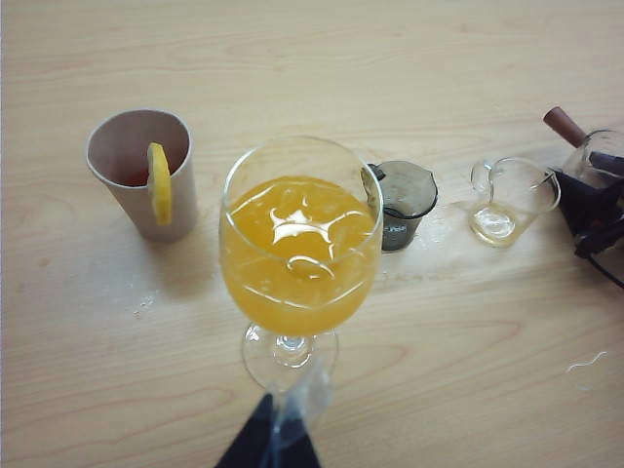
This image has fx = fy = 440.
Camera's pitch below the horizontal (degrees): 59
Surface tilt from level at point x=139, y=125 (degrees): 80
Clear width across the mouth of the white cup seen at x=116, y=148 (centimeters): 6.9
